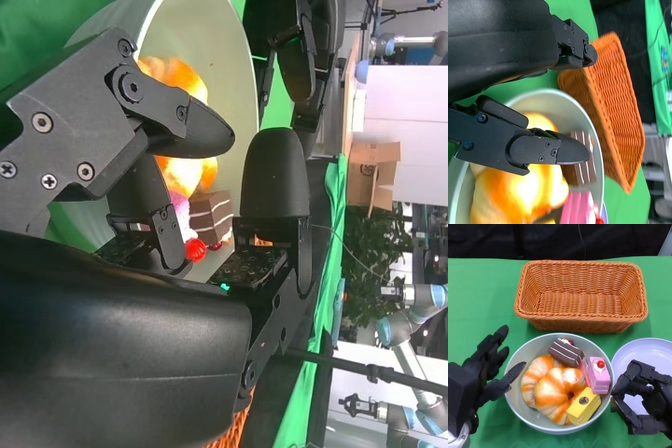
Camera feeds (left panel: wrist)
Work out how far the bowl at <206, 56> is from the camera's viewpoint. 0.294m.
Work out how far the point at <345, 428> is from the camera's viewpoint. 1.560m.
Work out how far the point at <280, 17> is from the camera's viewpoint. 0.257m.
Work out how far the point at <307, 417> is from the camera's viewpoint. 0.966m.
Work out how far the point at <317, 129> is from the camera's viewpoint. 0.331m.
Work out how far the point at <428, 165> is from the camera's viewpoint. 2.650m.
